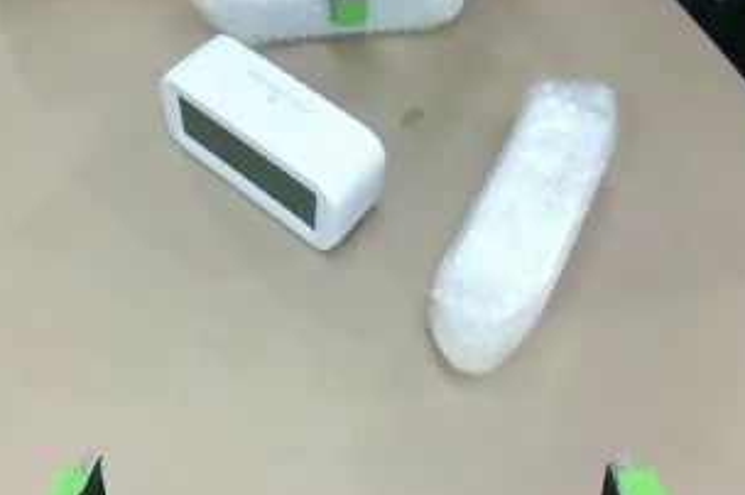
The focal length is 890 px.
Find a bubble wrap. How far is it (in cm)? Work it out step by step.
Position in the image: (506, 260)
Edge pixels: (477, 201), (569, 247)
Apparent size = sqrt((569 - 477)^2 + (247 - 201)^2) = 103 px
Real size: about 5.3 cm
Distance from the camera = focal length * real size / apparent size = 890 * 5.3 / 103 = 45.8 cm
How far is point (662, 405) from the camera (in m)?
0.473
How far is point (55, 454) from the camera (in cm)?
46.6
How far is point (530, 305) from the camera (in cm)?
42.4
